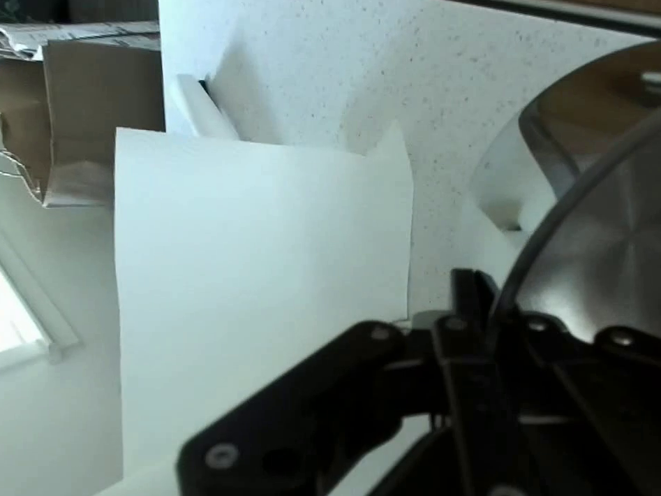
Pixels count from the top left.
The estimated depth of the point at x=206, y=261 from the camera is 49.8 centimetres.
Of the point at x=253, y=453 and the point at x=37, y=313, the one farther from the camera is the point at x=37, y=313.
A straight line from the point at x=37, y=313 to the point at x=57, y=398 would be 55.4 centimetres long.
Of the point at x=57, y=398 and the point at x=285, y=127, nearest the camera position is the point at x=285, y=127.
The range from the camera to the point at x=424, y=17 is 37.2 centimetres.
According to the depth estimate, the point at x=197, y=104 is 62.5 centimetres from the camera.
